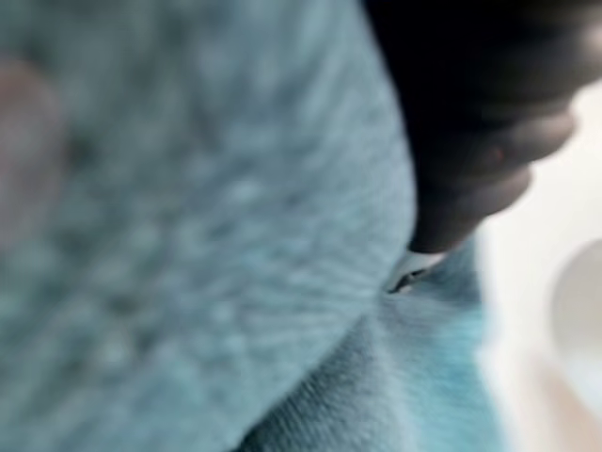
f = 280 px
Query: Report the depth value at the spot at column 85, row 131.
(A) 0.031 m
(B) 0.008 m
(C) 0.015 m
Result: A
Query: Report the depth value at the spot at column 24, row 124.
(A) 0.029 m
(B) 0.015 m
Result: A
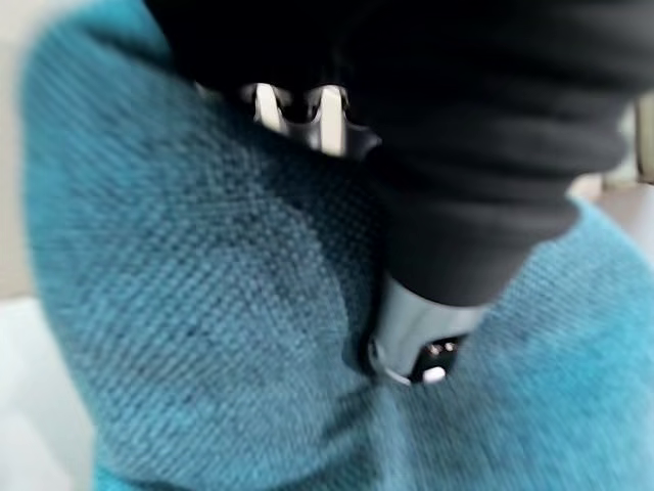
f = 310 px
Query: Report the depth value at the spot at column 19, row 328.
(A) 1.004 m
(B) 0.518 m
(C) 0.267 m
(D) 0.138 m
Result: D
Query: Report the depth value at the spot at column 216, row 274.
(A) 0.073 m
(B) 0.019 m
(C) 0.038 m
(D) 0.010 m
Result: A
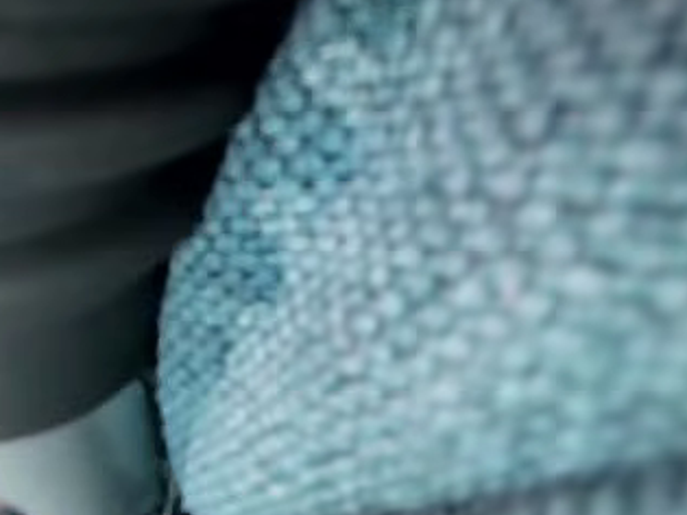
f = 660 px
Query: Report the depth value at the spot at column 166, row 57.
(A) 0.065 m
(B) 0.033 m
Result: A
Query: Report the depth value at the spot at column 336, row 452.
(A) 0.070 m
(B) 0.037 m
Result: A
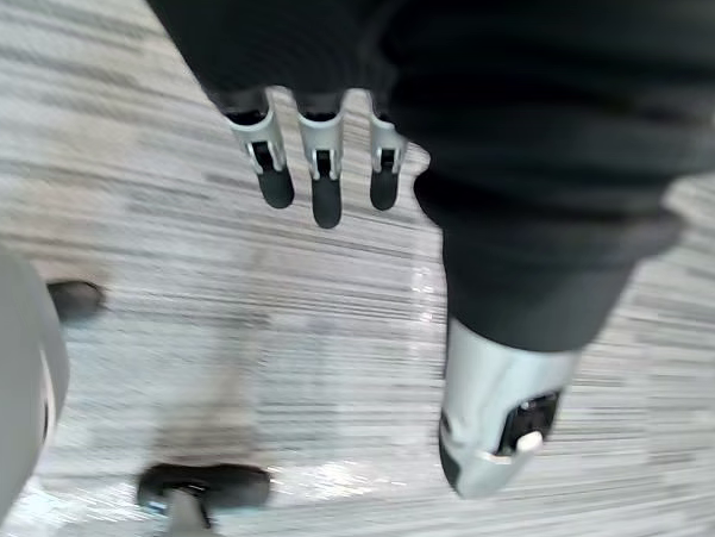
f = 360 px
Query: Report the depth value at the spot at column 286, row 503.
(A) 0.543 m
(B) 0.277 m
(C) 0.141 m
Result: A
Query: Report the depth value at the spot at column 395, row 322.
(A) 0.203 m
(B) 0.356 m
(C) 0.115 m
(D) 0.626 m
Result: D
